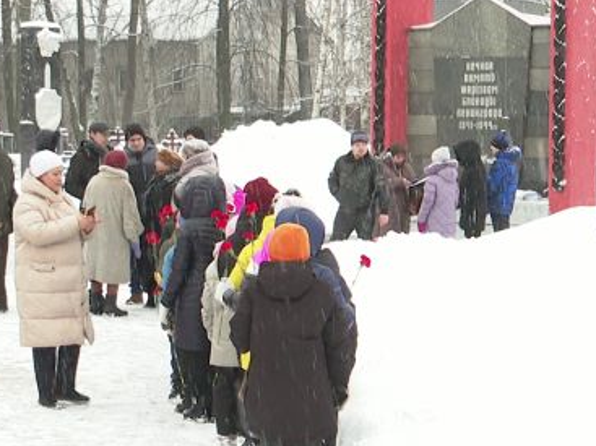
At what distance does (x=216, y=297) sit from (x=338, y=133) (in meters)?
13.9

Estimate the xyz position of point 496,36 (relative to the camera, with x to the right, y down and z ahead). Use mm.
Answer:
(2605, -2478, 18194)

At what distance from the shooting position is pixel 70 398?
8.22 m

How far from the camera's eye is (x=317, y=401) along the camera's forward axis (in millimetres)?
5610

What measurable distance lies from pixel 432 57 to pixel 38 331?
11416 mm

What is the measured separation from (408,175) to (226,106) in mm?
19410

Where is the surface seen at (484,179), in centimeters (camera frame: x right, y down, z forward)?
(213, -51, 1580)

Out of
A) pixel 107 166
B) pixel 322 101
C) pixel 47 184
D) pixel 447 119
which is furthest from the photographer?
pixel 322 101

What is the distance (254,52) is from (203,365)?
3510 centimetres

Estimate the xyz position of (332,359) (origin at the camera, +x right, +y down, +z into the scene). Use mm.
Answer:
(139, 568, 5676)

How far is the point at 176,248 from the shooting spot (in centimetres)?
774

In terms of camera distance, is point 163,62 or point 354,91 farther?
point 163,62

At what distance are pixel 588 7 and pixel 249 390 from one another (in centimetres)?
1192

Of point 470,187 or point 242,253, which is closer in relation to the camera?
point 242,253

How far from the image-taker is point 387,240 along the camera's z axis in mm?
10436

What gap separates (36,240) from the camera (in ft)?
26.0

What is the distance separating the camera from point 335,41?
28.7 meters

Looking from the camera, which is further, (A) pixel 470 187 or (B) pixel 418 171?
(B) pixel 418 171

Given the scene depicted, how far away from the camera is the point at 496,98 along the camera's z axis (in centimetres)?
1825

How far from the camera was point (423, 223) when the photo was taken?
14166 mm

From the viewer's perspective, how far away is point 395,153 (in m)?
14.7

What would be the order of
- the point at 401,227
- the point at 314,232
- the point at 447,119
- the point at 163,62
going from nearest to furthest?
the point at 314,232
the point at 401,227
the point at 447,119
the point at 163,62

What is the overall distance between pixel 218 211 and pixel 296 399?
270 cm
